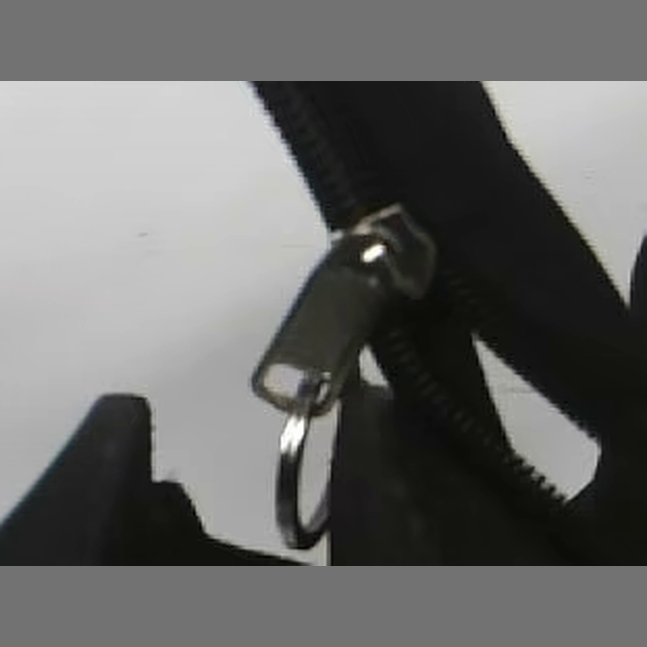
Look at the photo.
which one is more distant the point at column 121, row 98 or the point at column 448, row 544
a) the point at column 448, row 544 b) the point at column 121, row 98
b
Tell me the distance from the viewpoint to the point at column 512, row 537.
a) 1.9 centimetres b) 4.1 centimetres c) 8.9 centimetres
c
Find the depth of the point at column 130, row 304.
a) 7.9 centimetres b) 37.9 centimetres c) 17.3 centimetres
b
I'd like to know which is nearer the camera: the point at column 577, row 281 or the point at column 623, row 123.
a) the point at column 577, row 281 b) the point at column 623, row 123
a
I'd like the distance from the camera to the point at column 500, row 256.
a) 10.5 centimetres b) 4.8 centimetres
a
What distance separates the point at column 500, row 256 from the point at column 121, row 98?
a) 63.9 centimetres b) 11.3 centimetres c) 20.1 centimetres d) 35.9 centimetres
d
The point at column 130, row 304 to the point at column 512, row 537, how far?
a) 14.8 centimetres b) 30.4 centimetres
b
